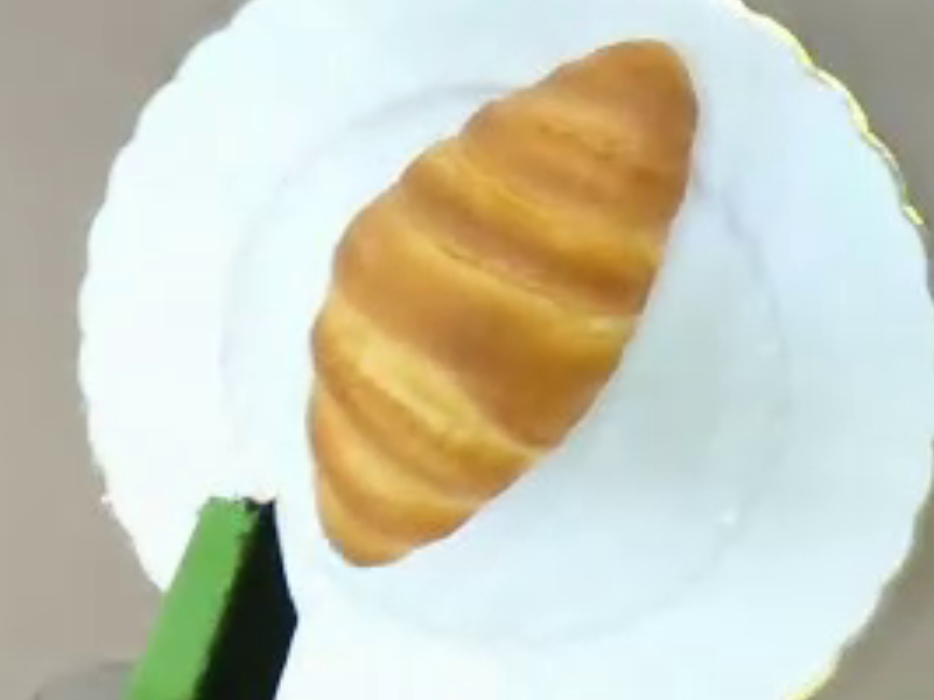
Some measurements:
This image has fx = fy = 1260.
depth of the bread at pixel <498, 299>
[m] 0.265
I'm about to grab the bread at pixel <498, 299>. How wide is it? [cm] 6.5
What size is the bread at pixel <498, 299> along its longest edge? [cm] 12.2
